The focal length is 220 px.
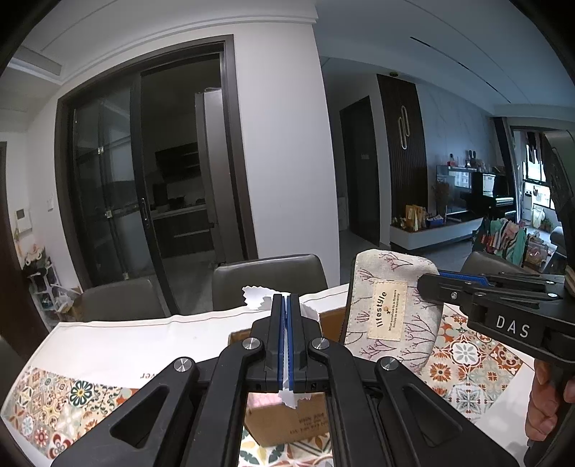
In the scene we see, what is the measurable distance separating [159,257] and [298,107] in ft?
4.655

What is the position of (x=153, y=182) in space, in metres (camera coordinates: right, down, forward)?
(-2.153, -1.018, 3.065)

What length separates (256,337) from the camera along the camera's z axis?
8.8 centimetres

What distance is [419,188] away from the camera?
244.2cm

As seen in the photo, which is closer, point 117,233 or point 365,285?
point 365,285

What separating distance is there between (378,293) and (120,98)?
1.917 m

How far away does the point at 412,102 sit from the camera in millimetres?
2069

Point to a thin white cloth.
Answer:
[257,300]

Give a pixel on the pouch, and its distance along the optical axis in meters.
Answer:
(390,313), 0.148 meters

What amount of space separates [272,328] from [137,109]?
1742 millimetres

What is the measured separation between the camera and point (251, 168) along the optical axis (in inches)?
51.61

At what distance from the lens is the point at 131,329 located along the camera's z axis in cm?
54.4

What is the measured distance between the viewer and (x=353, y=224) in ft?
11.933

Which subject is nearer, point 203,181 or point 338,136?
point 203,181

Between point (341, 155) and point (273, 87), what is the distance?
2.564m

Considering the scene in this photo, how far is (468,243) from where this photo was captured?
2472 millimetres

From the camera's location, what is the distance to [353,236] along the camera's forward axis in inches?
135.21

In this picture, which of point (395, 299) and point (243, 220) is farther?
point (243, 220)

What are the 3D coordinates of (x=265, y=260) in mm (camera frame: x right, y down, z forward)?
(-63, 54, 714)
